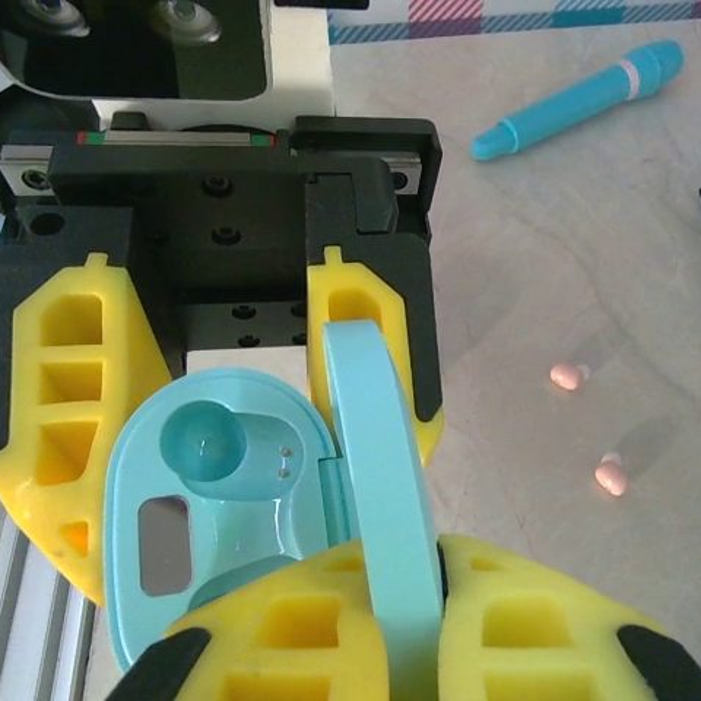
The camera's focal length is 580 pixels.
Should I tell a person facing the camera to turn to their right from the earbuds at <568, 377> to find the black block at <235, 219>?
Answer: Yes.
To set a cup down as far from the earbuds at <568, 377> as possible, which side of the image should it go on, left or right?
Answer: Left.
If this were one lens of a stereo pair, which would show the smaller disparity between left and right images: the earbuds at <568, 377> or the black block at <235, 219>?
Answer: The earbuds.
